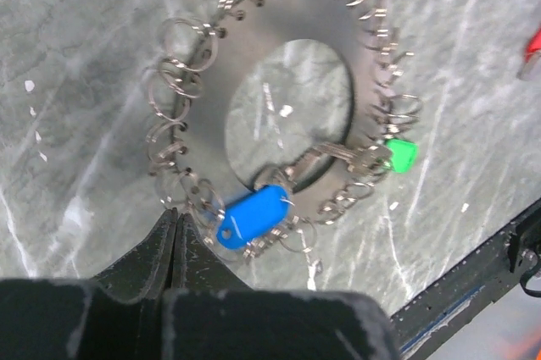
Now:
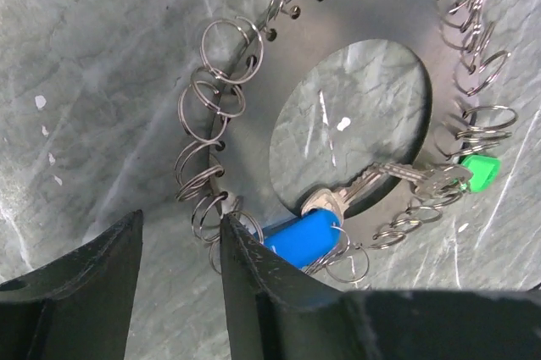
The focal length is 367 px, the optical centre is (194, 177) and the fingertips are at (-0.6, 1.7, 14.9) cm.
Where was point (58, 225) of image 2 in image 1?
[42, 199]
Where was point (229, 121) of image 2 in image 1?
[190, 105]
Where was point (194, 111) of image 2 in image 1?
[161, 97]
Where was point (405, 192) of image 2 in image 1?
[341, 171]
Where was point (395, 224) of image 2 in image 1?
[336, 200]
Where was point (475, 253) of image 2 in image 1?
[406, 230]
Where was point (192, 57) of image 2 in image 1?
[157, 50]
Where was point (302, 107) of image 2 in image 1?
[251, 95]
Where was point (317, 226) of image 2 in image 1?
[269, 200]
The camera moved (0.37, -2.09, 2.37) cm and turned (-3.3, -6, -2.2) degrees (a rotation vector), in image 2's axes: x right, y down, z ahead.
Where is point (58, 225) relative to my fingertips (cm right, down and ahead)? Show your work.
Same point in image 1: (42, 199)
Lens distortion: small
Without the rotation = (42, 199) rotated by (3.3, 6, 2.2) degrees = (85, 172)
Disparity in y = 172 − 225 = -53 px
Pixels from centre = 172 − 177 = -5 px
Depth = (focal length × move down − pixels from centre × move ahead) / disparity = (367 × (-2.09) − (-5) × 2.37) / (-53) = (-767.03 − (-11.85)) / (-53) = -755.18 / (-53) = 14.2 cm
Right of the camera = (x − centre x) × depth / focal length = (58 − 194) × 14.2 / 367 = -5.3 cm
Down from the camera = (y − centre y) × depth / focal length = (225 − 177) × 14.2 / 367 = 1.9 cm
From the fingertips = (right, down, depth) − fingertips = (-5.3, 1.9, 14.2) − (-0.6, 1.7, 14.9) = (-4.7, 0.2, -0.7) cm
Is that point where the fingertips would close? maybe
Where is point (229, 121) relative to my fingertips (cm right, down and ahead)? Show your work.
Same point in image 1: (190, 105)
Lens distortion: small
Without the rotation = (190, 105) rotated by (3.3, 6, 2.2) degrees = (232, 83)
Disparity in y = 83 − 121 = -38 px
Pixels from centre = 83 − 177 = -94 px
Depth = (focal length × move down − pixels from centre × move ahead) / disparity = (367 × (-2.09) − (-94) × 2.37) / (-38) = (-767.03 − (-222.78)) / (-38) = -544.25 / (-38) = 14.3 cm
Right of the camera = (x − centre x) × depth / focal length = (229 − 194) × 14.3 / 367 = 1.4 cm
Down from the camera = (y − centre y) × depth / focal length = (121 − 177) × 14.3 / 367 = -2.2 cm
From the fingertips = (right, down, depth) − fingertips = (1.4, -2.2, 14.3) − (-0.6, 1.7, 14.9) = (2.0, -3.9, -0.6) cm
Is that point where the fingertips would close? no
